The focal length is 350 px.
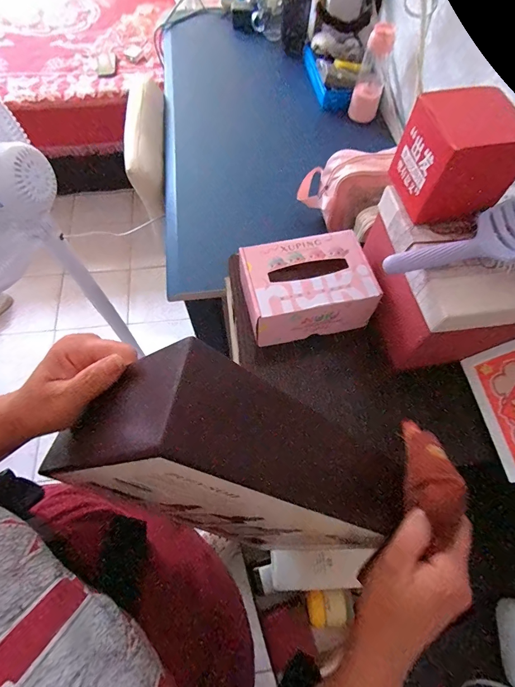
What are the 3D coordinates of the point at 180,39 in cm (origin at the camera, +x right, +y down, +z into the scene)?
(-28.8, -113.0, 128.8)

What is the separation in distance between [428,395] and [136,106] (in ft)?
3.343

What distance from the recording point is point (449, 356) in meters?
0.547

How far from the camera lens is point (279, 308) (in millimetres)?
476

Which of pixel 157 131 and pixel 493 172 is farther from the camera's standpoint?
pixel 157 131

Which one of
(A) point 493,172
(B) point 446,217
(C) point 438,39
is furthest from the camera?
(C) point 438,39

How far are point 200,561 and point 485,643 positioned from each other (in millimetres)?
428

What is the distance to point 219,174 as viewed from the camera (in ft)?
3.991

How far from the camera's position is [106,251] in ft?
5.889

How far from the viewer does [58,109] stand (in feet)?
5.240

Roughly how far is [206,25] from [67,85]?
77.9 cm

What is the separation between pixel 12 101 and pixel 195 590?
6.791 feet

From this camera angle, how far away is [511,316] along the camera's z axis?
0.410m

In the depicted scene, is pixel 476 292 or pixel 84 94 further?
pixel 84 94

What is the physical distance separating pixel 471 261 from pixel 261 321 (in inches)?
10.69

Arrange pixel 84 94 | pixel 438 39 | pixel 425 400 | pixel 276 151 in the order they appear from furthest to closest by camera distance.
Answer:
1. pixel 84 94
2. pixel 276 151
3. pixel 438 39
4. pixel 425 400

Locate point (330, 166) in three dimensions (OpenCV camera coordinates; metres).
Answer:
(0.147, -0.356, 0.695)

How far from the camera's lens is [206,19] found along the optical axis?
133.4 centimetres

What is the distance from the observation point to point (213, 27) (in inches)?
51.56

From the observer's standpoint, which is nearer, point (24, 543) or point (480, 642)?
point (24, 543)

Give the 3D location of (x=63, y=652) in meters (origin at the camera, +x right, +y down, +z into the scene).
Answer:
(-0.094, 0.150, 0.168)

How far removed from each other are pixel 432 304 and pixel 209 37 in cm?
145.1

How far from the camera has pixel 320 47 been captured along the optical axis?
1128mm
